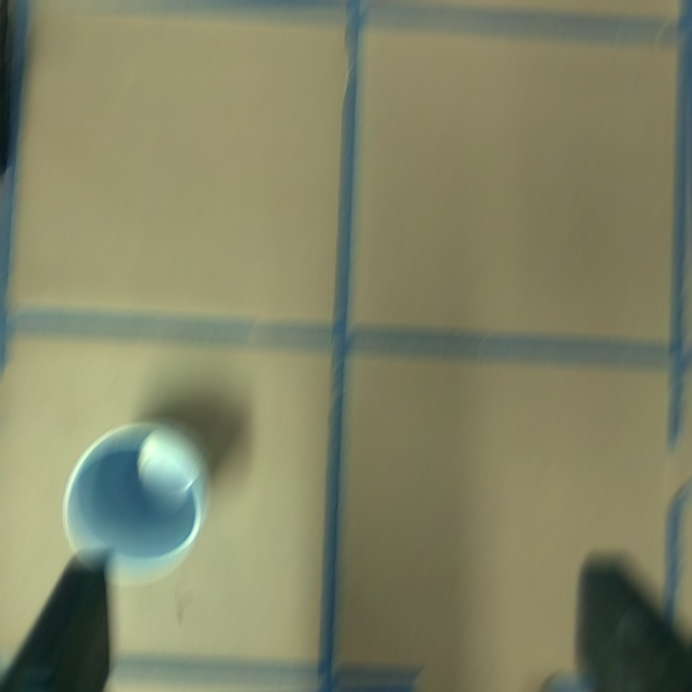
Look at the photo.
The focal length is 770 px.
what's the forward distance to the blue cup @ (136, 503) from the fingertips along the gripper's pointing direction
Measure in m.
0.347
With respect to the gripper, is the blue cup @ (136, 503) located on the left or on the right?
left
